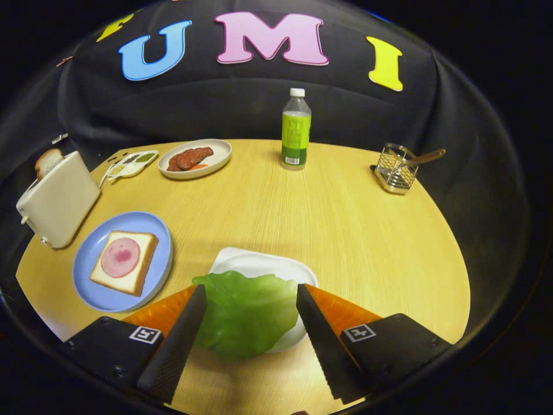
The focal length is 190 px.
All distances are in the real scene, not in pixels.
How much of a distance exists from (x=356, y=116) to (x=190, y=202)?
636mm

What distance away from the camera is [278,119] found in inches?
23.03

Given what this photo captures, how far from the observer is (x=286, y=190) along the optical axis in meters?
0.38

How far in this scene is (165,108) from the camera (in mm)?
515

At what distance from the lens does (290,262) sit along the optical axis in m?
0.24

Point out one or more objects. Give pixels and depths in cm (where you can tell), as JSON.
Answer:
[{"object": "green lettuce leaf", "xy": [246, 314]}, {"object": "wooden utensil", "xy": [428, 157]}, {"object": "white tray", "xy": [261, 264], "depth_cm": 24.3}, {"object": "white toaster", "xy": [59, 199]}, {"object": "small divided condiment dish", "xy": [133, 162], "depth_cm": 44.8}, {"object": "green-labelled bottle", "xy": [295, 129], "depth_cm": 36.5}]

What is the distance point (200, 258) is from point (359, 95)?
72.5 centimetres

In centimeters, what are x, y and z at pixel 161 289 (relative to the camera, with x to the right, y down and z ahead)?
(-15.6, 13.0, 20.0)

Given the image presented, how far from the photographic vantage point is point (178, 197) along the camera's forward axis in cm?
35.4

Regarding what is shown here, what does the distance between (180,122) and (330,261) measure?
701 mm

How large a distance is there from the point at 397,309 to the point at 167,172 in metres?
0.54

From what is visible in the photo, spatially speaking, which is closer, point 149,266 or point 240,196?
point 149,266

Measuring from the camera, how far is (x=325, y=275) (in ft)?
0.78

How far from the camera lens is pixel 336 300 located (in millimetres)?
111

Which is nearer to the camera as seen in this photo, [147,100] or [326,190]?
[326,190]

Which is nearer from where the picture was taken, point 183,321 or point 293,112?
point 183,321

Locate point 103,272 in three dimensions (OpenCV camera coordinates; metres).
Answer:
(-0.242, 0.106, 0.167)

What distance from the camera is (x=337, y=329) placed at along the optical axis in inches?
2.92
